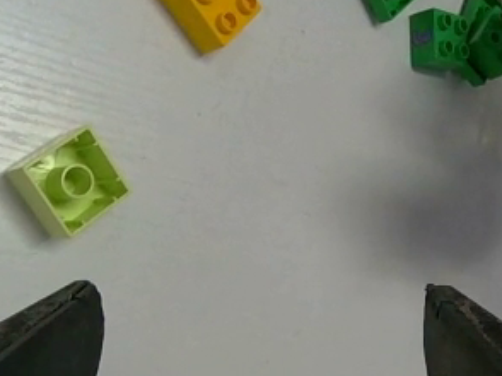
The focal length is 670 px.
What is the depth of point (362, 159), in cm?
38.4
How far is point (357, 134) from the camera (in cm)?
38.3
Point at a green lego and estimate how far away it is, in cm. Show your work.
Pixel: (67, 182)
Endpoints: (30, 209), (107, 158)
Apparent size = sqrt((107 - 30)**2 + (209 - 158)**2) = 92 px
True size ~ 3.5 cm
Depth = focal length * true size / apparent size = 670 * 3.5 / 92 = 25.5 cm
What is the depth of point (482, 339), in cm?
10.7
